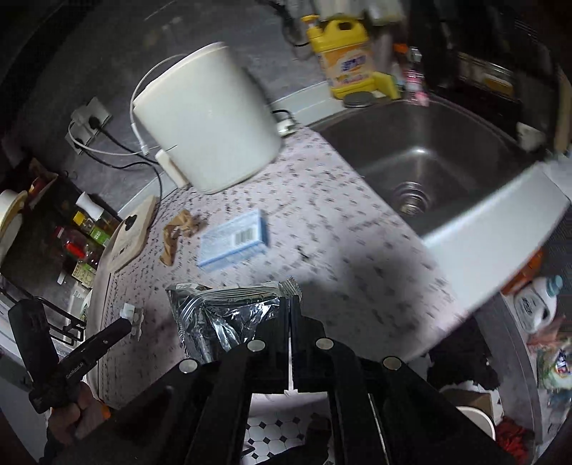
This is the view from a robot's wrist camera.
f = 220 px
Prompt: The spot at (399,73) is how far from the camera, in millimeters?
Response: About 406 mm from the camera.

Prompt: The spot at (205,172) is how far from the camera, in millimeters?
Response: About 358 mm from the camera.

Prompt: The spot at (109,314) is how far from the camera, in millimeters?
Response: About 374 mm from the camera.

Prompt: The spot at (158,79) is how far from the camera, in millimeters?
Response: About 212 mm from the camera.

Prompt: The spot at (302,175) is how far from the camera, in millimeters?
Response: About 325 mm from the camera.

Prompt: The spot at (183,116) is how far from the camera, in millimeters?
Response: About 268 mm from the camera.

